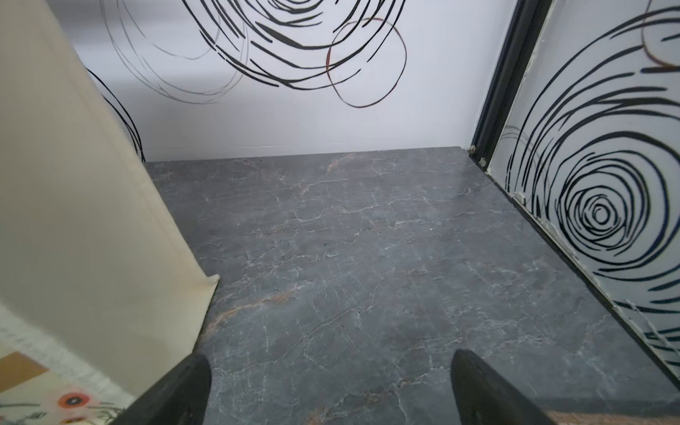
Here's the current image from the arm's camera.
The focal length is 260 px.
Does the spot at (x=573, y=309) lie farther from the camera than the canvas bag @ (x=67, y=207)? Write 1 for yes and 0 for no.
1
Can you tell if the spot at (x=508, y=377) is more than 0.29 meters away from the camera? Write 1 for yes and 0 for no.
0
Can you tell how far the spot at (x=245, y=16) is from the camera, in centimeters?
The spot at (x=245, y=16) sits about 36.5 centimeters away.
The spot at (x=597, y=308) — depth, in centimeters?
About 23.3 centimeters.
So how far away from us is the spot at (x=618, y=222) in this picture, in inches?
Maybe 11.0 inches.
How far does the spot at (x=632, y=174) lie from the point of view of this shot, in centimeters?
Depth: 26.5 centimeters.
